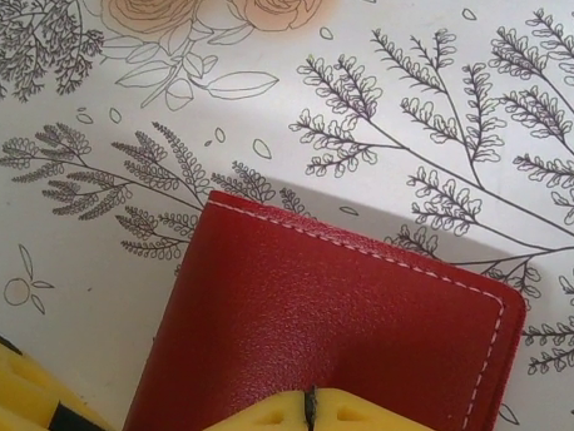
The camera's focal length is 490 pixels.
How far away does the point at (139, 159) sit from the point where this was shot? Answer in mm.
Answer:
Approximately 142 millimeters
How far away does the point at (375, 381) sit from the point where this was shot? Answer in mm.
Answer:
Approximately 99 millimeters
How far away does the point at (171, 336) sit from the point where this was shot? Answer in mm.
Answer:
Approximately 114 millimeters
How far away does the point at (229, 209) sit from the point where this was shot? Answer in mm.
Answer:
Approximately 115 millimeters
How far away does the point at (461, 144) sit from the point where this was shot? Answer in mm.
Answer:
Approximately 120 millimeters
How far away does the point at (552, 192) sit from the point where this was shot? Answer in mm.
Answer:
Approximately 112 millimeters
What is the true 3D distance from the point at (171, 336) to the point at (139, 159)? Answer in mm.
Answer:
Approximately 54 millimeters
how far is the point at (229, 209) from the point at (454, 296) in real life
Answer in mm.
Answer:
Approximately 53 millimeters
